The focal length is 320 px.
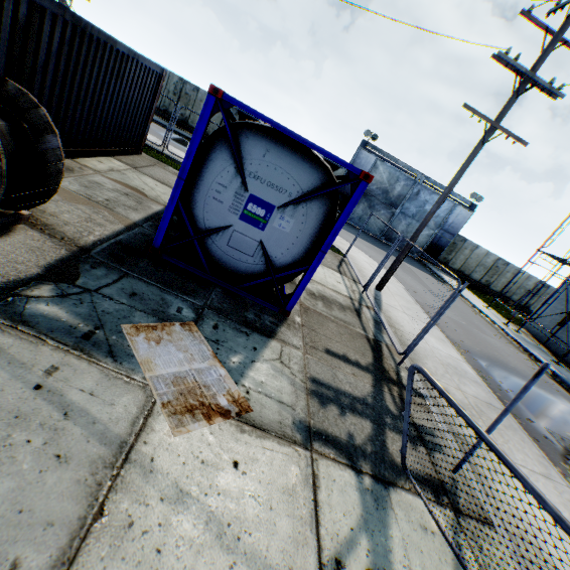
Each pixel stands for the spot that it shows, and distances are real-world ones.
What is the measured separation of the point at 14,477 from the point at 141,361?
1559 millimetres

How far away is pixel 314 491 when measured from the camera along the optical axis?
3.35 metres

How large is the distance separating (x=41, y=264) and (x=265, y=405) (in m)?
3.50

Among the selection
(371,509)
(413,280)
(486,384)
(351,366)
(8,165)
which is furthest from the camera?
(413,280)

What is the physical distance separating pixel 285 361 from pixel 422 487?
7.94 ft

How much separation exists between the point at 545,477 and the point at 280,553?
603cm

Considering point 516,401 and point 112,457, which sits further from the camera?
point 516,401

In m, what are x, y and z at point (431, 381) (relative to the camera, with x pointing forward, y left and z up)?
(3.08, -1.37, -0.90)

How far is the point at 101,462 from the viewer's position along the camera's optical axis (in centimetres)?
255

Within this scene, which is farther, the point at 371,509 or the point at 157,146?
the point at 157,146

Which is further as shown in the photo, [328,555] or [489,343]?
[489,343]

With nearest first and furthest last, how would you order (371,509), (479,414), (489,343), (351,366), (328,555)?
1. (328,555)
2. (371,509)
3. (351,366)
4. (479,414)
5. (489,343)

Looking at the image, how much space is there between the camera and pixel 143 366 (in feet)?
11.8

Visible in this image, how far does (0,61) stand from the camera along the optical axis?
5167 mm

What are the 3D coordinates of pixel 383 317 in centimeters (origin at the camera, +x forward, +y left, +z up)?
(953, -284, -95)

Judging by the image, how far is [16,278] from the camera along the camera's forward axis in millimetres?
3746

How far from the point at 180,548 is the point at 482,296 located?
104 ft

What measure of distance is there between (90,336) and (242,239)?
3047 millimetres

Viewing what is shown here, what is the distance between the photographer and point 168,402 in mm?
3362

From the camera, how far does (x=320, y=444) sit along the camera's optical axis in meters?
3.96

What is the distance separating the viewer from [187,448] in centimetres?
303

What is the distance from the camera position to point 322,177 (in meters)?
5.62

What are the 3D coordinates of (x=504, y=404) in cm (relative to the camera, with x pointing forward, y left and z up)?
(892, -586, -320)
